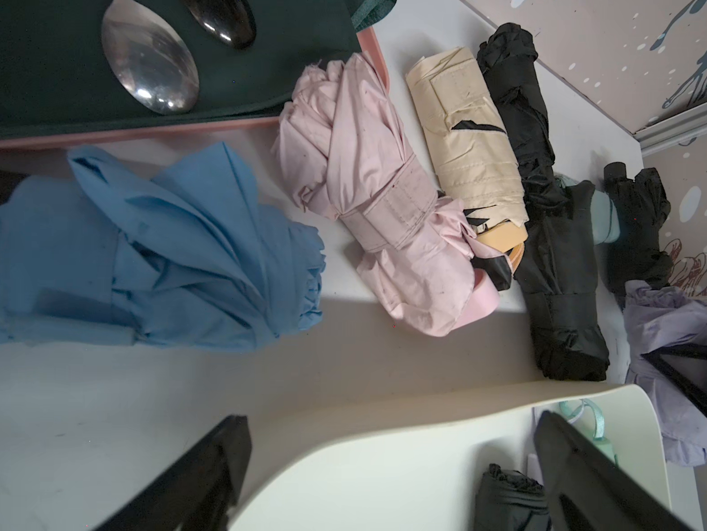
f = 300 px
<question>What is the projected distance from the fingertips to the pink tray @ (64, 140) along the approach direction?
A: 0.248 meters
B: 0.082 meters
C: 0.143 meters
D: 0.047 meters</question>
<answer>B</answer>
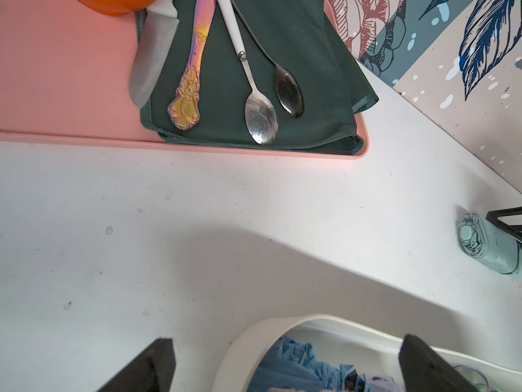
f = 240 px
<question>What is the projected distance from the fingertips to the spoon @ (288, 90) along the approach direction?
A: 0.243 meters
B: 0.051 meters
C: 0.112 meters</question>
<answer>A</answer>
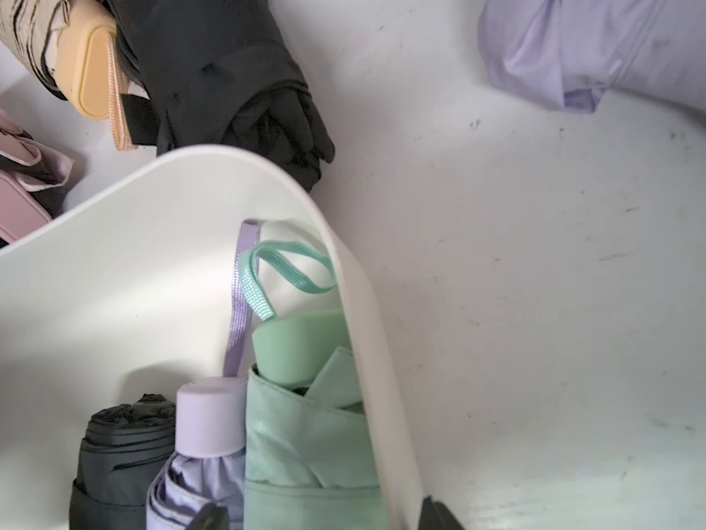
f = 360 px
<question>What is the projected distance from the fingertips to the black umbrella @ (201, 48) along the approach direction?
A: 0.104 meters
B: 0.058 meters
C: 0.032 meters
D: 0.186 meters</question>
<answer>A</answer>
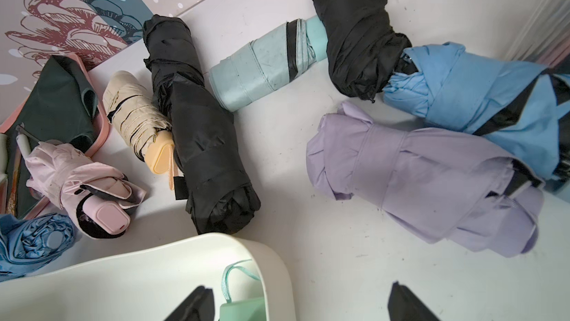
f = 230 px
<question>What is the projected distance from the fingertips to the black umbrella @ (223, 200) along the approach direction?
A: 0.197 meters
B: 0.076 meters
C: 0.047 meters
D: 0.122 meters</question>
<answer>D</answer>
